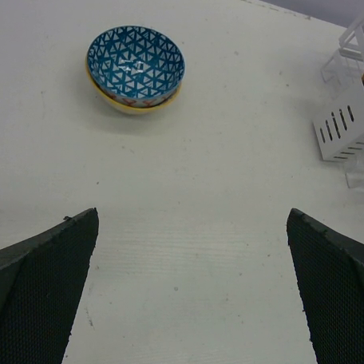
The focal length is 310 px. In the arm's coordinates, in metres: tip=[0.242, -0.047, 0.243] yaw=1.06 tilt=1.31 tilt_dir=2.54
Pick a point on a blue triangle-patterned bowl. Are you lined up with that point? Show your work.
Blue triangle-patterned bowl: pixel (135, 64)
Going straight down, the gripper lands at: (127, 286)
Error right in the image: about -0.025 m (measured in the arm's xy plane; from this camera angle, the point appears right of the landing spot)
Error up in the image: about 0.288 m
Image right, in the arm's axes = (cos(yaw), sin(yaw)) = (cos(1.06), sin(1.06)) = (0.489, 0.872)
Image up, in the arm's axes = (-sin(yaw), cos(yaw)) = (-0.872, 0.489)
Move = error right * image right + error up * image up = -0.025 * (0.489, 0.872) + 0.288 * (-0.872, 0.489) = (-0.263, 0.119) m
New position = tip + move = (0.242, -0.047) + (-0.263, 0.119) = (-0.021, 0.072) m
Distance to move = sqrt((-0.263)^2 + 0.119^2) = 0.289 m
Lined up (within 0.02 m)? 0.289 >= 0.02, so no
